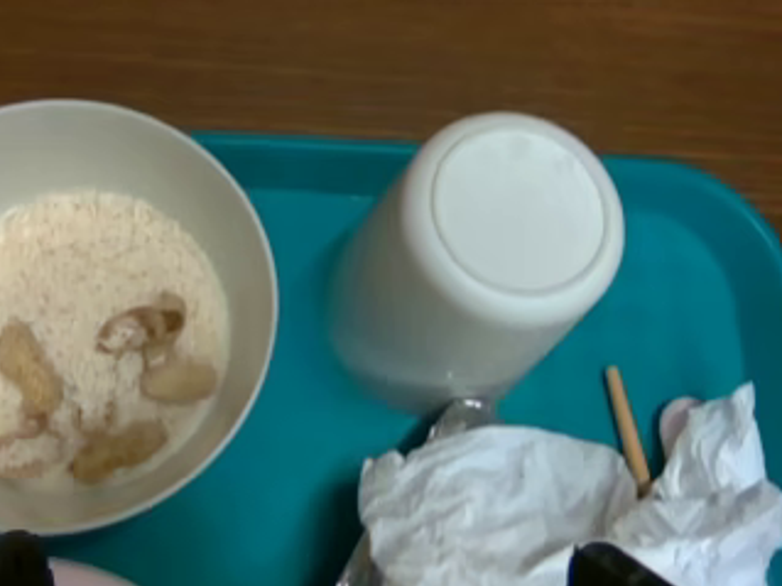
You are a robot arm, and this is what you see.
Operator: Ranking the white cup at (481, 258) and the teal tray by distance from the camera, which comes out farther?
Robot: The teal tray
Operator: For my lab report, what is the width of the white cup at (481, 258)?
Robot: 57 mm
